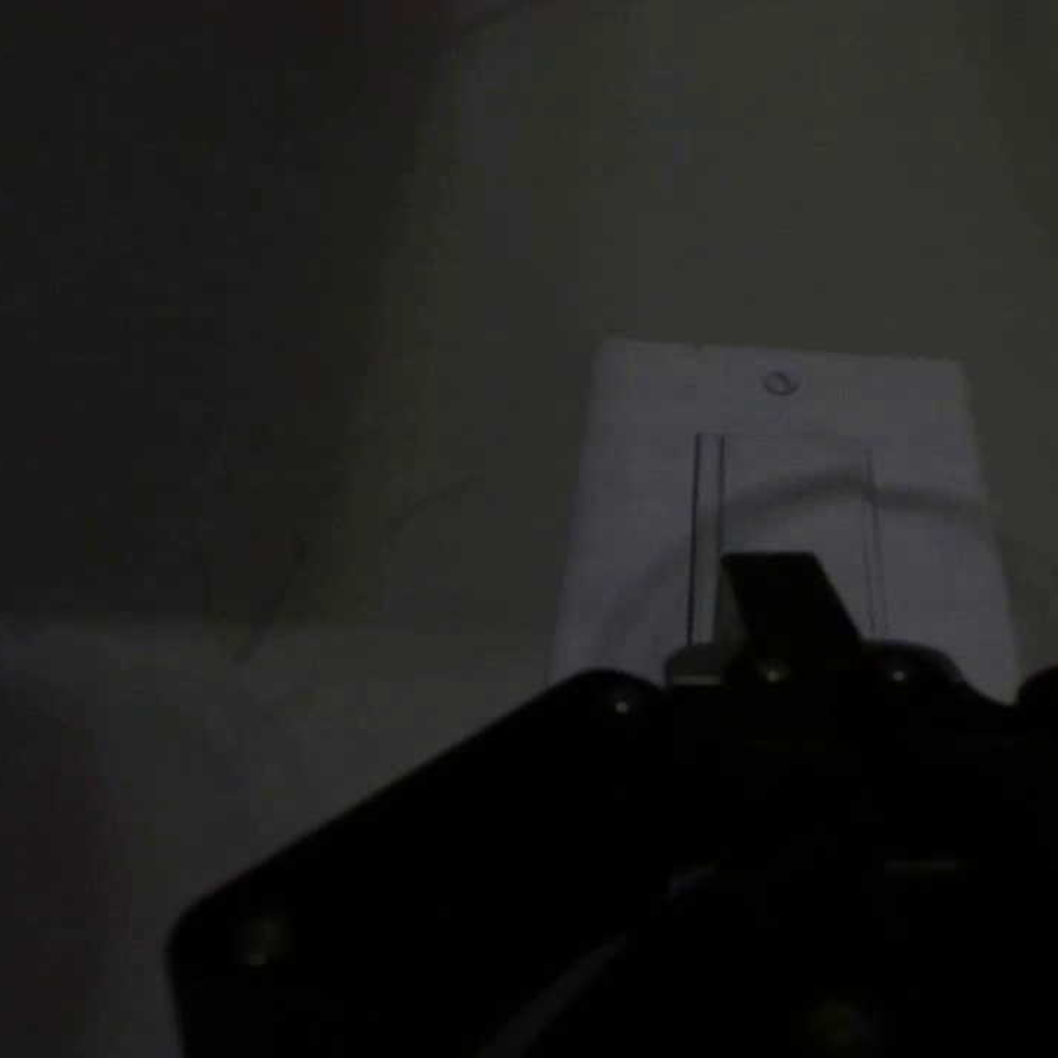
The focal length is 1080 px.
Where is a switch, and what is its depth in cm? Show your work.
Position in the image: (653, 454)
Edges: (575, 508), (995, 525)
Span in the image = √((995 − 575)² + (525 − 508)²) = 420 px
Physical span ≈ 8.2 cm
Distance from the camera = focal length × physical span ÷ span in the image = 1080 × 8.2 ÷ 420 = 21.1 cm
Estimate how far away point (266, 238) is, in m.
0.263
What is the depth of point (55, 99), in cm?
29.9
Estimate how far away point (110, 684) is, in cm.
18.2
